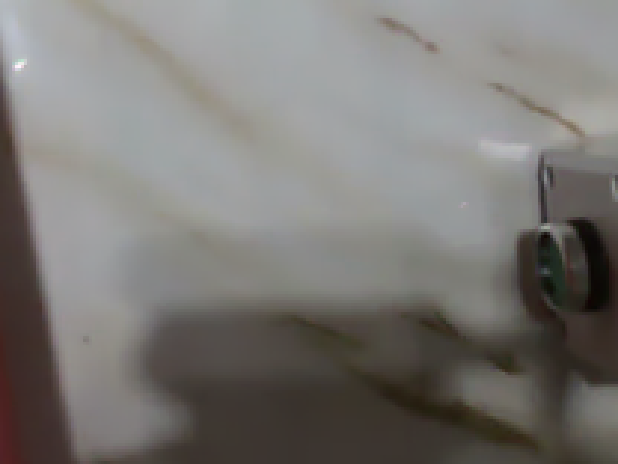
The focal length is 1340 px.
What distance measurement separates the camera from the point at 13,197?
438 mm

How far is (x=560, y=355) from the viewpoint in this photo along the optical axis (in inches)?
18.99

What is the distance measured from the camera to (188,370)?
1.497 feet

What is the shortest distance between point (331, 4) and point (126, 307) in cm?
12.3

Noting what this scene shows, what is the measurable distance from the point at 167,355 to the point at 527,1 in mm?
171

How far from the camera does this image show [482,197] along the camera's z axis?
470mm

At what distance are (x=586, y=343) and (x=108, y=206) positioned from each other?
0.16 metres

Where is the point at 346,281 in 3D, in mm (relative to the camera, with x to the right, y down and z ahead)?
(13, 17, 464)

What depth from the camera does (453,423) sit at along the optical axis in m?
0.48

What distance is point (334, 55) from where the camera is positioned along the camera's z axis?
1.491ft

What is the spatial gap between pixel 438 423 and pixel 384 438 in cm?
1.9

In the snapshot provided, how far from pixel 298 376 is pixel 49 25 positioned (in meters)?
0.15

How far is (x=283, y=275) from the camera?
0.46 meters

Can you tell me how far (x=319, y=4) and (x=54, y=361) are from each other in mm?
149

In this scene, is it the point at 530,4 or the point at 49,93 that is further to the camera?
the point at 530,4

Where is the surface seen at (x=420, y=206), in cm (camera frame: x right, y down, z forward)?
(3.8, -0.9, 46.6)

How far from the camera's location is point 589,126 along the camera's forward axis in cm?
47.5

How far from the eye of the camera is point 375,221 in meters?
0.46

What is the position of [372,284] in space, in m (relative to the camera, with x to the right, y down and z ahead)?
(0.022, 0.018, 0.466)
